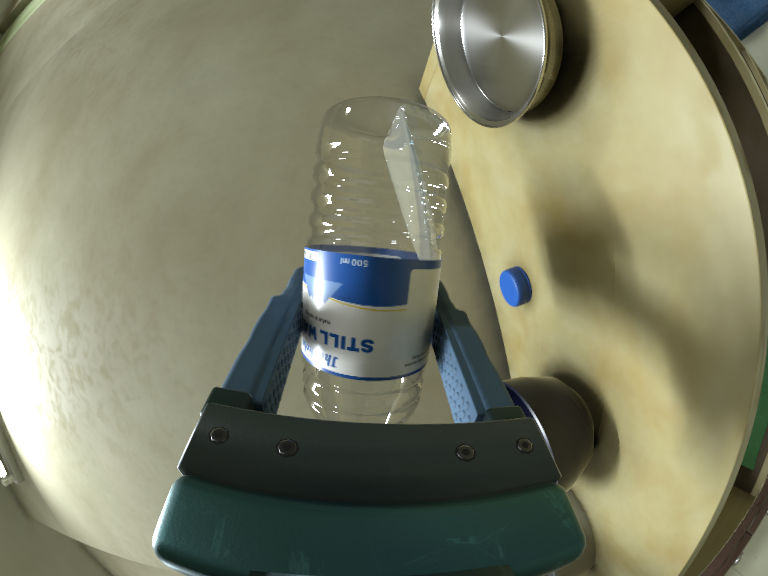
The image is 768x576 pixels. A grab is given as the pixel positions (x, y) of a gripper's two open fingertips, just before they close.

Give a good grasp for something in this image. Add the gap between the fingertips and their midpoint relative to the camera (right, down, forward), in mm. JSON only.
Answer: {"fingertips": [[507, 254], [528, 316]], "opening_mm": 53, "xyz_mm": [108, -2, 219]}

